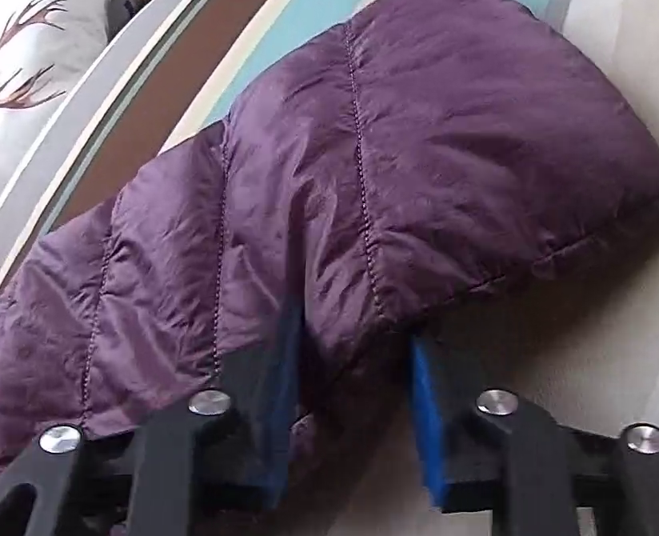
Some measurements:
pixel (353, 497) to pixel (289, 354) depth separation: 2.3 centimetres
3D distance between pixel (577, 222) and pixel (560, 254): 0.9 centimetres
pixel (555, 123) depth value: 11.1 centimetres
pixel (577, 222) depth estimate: 10.8 centimetres
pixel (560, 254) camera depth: 10.9 centimetres
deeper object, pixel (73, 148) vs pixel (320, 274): pixel (73, 148)
